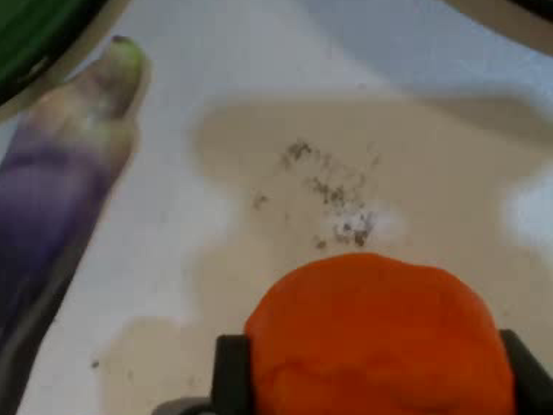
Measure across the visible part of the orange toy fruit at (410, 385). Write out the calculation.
True span ≈ 4.5 cm
Edge pixels: (253, 385), (512, 385)
Apparent span = 512 - 253 = 259 px
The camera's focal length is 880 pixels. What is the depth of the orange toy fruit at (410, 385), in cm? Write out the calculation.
Depth = focal length · true span / apparent span = 880 · 4.5 / 259 = 15.3 cm
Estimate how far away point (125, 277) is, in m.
0.270
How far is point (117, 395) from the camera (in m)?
0.275
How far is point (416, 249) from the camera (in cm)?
24.8
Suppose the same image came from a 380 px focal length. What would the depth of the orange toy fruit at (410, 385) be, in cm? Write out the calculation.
Depth = focal length · true span / apparent span = 380 · 4.5 / 259 = 6.6 cm
